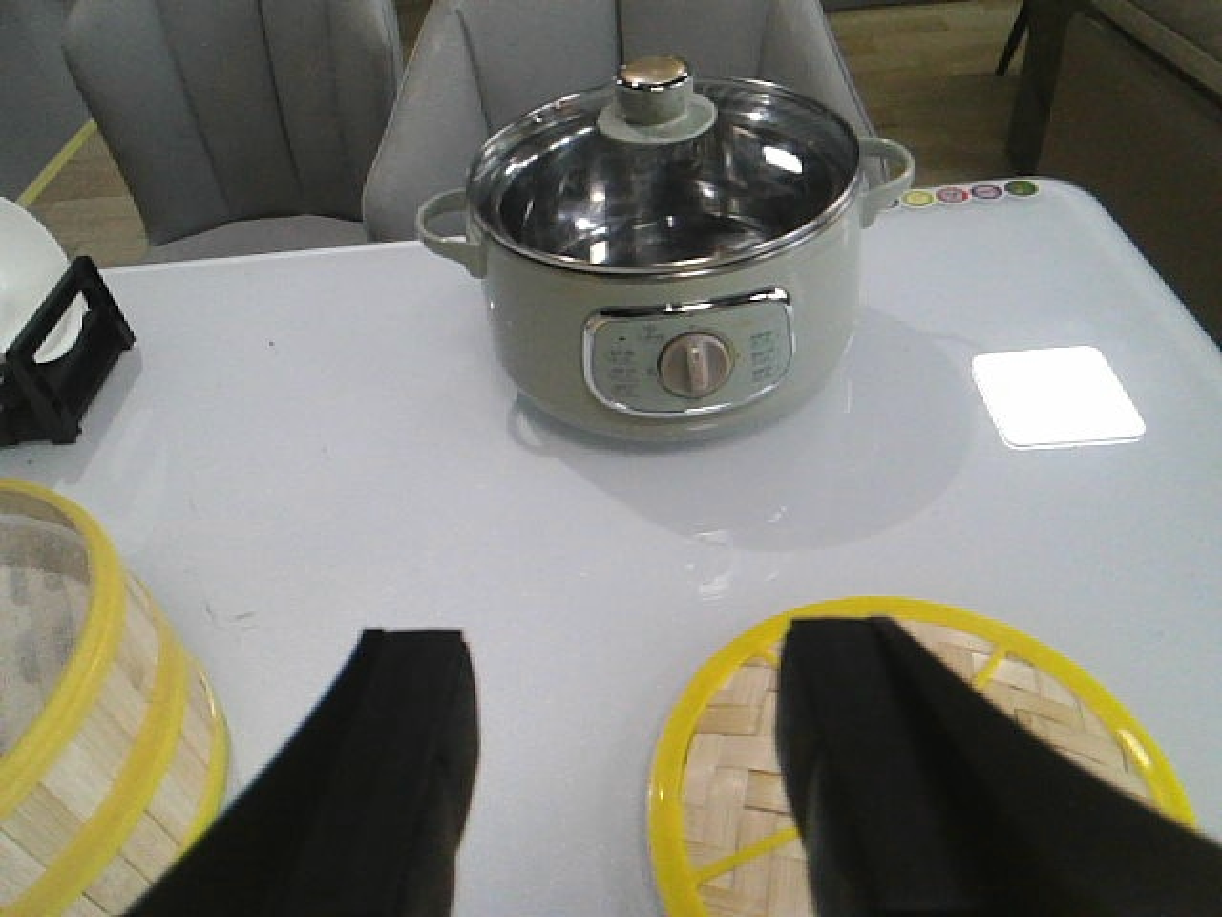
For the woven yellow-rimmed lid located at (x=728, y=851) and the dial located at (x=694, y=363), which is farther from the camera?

the dial

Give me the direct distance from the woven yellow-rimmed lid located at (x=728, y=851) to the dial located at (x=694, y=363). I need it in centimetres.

24.6cm

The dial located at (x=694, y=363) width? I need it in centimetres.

4.0cm

